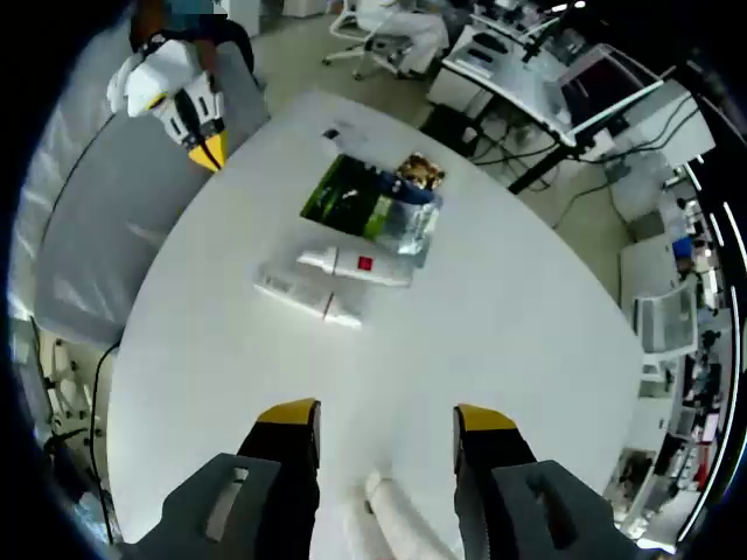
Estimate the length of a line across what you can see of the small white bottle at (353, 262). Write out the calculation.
Physical size ~ 11.7 cm
Edges: (304, 253), (413, 274)
Size in the image = sqrt((413 - 304)**2 + (274 - 253)**2) = 111 px
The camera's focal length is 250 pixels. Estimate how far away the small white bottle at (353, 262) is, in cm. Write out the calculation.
Depth = focal length * physical size / size in the image = 250 * 11.7 / 111 = 26.4 cm
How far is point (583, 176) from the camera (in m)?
1.879
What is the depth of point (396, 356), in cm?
27.0
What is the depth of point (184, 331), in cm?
20.7
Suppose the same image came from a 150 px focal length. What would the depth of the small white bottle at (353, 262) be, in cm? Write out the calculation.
Depth = focal length * physical size / size in the image = 150 * 11.7 / 111 = 15.8 cm
